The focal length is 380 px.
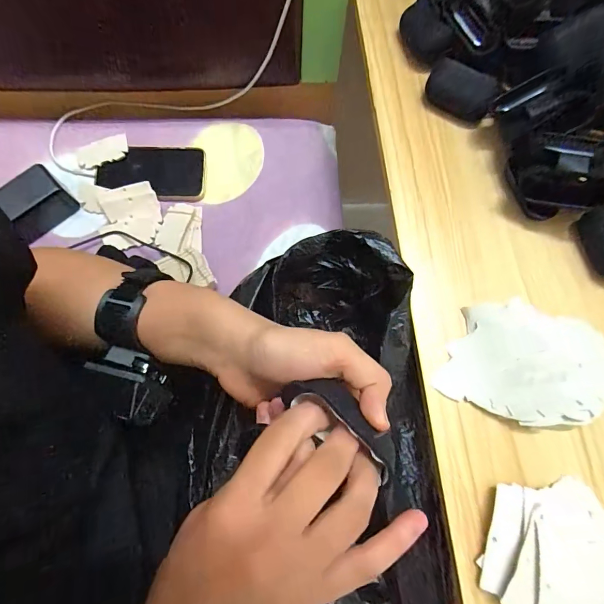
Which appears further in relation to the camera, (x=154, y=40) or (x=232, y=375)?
(x=154, y=40)

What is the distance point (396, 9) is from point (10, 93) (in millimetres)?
494

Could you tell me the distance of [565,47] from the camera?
32.0cm

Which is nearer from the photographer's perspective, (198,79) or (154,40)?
(154,40)

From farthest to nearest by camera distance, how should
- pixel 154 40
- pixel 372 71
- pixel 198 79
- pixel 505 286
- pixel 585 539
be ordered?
pixel 198 79
pixel 154 40
pixel 372 71
pixel 505 286
pixel 585 539

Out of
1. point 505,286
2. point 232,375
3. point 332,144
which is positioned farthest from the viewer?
point 332,144

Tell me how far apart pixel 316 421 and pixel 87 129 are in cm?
55.1

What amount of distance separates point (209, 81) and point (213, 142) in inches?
2.86

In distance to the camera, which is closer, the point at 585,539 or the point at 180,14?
the point at 585,539

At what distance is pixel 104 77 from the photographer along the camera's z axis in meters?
0.478

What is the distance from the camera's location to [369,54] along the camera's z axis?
1.221 feet

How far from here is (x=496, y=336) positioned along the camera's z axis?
0.972 feet

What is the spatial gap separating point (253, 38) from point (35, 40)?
242mm

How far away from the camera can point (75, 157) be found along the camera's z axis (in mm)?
515

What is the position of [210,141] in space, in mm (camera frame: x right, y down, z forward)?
(-127, -223, 522)

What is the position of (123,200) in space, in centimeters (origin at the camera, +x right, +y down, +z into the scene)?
(-23.4, -13.2, 49.3)

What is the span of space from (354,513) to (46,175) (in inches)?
20.38

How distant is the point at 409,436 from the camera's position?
326 mm

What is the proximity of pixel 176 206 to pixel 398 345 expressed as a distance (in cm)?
35.8

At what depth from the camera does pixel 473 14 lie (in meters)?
0.342

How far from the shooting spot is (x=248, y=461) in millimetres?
171

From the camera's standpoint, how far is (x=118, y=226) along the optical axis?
49.5 centimetres

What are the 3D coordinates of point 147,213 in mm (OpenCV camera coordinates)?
(-205, -117, 497)
